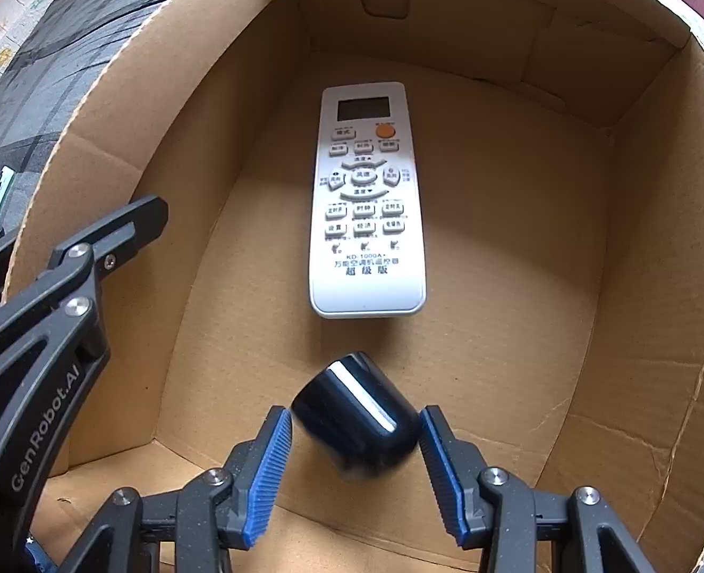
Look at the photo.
- Pixel x=142, y=133 is how far from pixel x=276, y=557?
A) 83.3 centimeters B) 38.8 centimeters C) 8.4 centimeters D) 18.1 centimeters
- D
- Less than 8 centimeters from the camera: is that where pixel x=407, y=357 is?
A) Yes B) No
- B
- Pixel x=142, y=133 or pixel x=500, y=296: which one is farther away from the camera?
A) pixel x=142, y=133 B) pixel x=500, y=296
- B
